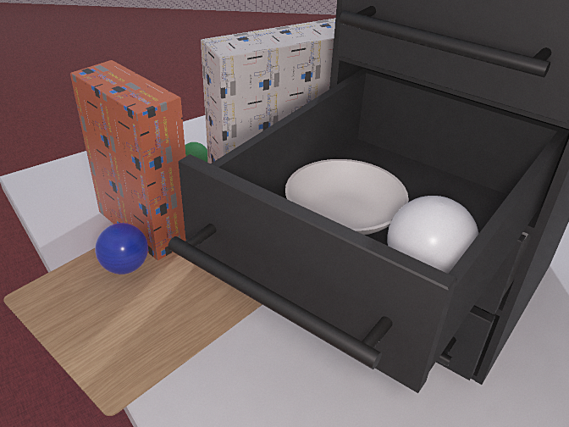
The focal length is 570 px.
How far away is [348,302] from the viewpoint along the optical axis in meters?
0.366

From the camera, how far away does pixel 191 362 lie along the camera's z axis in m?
0.650

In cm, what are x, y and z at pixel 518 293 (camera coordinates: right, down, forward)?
(22.3, 7.6, 55.3)

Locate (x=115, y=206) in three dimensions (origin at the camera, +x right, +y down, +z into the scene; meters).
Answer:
(-0.240, -0.010, 0.802)

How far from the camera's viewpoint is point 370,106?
0.588m

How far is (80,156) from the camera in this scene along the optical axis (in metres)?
0.984

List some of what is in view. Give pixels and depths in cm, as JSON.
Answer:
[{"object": "box", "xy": [133, 150], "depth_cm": 68.5}, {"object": "bowl", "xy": [348, 193], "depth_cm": 53.0}, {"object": "ball", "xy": [121, 248], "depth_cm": 71.2}]

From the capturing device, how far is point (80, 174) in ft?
3.082

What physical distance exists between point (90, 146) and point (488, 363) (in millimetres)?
570

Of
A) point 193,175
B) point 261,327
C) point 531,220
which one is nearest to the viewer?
point 193,175

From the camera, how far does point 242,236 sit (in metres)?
0.401

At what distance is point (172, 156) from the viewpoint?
70.9cm

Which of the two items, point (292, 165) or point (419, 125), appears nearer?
point (292, 165)

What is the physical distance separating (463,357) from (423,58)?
32.6 cm

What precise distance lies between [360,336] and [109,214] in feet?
1.824

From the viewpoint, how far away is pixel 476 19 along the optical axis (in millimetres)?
441

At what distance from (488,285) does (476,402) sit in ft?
0.498

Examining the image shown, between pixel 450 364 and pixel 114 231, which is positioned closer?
pixel 450 364
